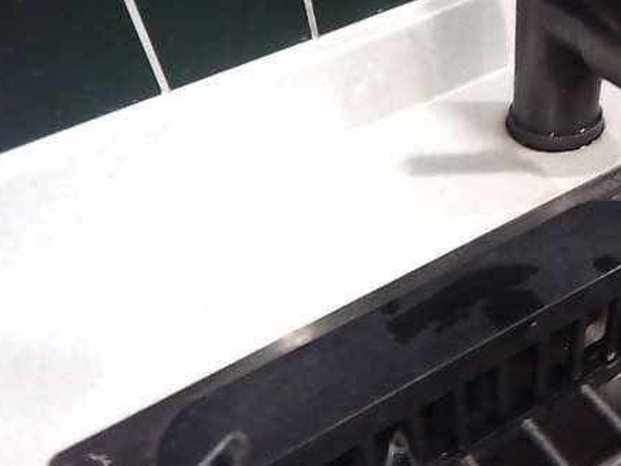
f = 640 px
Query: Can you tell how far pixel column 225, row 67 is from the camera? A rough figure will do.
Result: 312 millimeters.
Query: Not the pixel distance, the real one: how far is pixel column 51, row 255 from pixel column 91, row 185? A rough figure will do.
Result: 40 millimeters.
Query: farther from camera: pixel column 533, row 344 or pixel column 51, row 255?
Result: Pixel column 51, row 255.
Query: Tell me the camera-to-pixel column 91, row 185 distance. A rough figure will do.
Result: 306 millimeters.
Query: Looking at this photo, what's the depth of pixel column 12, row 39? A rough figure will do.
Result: 269 millimeters.
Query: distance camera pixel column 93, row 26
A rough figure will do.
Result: 278 millimeters.
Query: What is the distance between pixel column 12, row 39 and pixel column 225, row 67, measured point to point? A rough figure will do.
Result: 89 millimeters.
